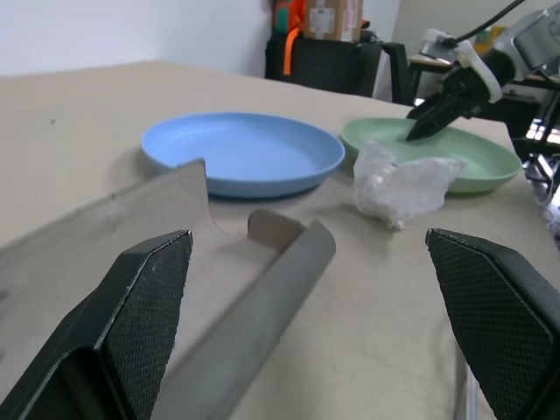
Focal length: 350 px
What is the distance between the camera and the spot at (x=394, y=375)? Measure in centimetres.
Depth: 15.8 cm.
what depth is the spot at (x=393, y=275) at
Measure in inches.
Looks like 8.7 in.
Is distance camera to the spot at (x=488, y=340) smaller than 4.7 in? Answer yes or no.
yes
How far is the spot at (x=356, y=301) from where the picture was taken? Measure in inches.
The camera is 7.8 in from the spot at (x=356, y=301).
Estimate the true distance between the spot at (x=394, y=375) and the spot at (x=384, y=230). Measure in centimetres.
It's about 12.5 cm.
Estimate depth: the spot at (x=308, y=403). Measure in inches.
5.6 in.
